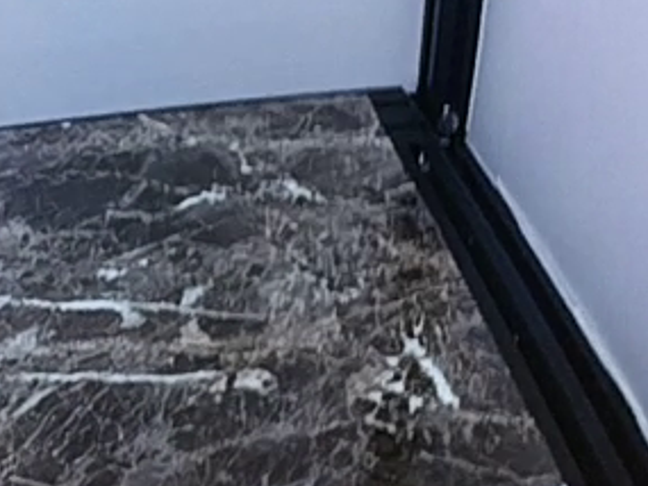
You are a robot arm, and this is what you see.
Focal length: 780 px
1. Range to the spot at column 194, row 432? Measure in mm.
about 288 mm
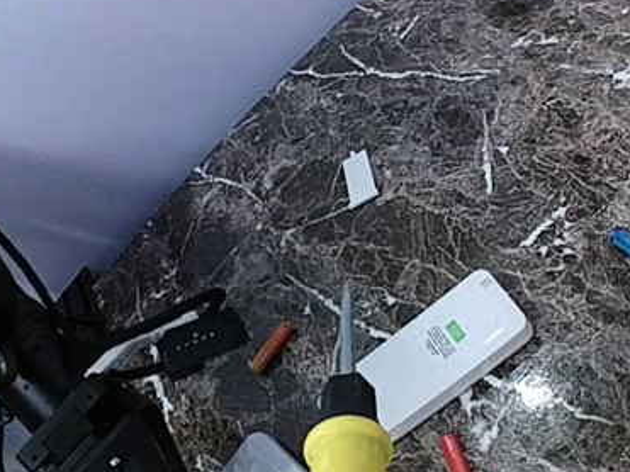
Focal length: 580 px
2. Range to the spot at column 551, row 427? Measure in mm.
about 277 mm
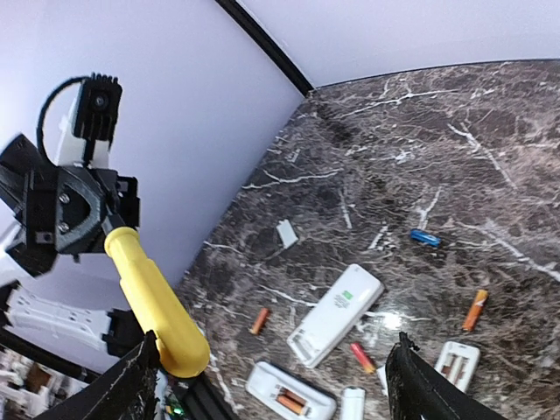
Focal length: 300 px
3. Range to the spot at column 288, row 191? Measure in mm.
about 591 mm
